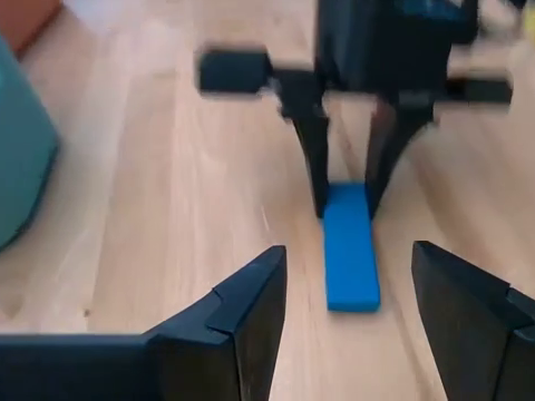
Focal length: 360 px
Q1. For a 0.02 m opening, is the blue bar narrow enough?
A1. no

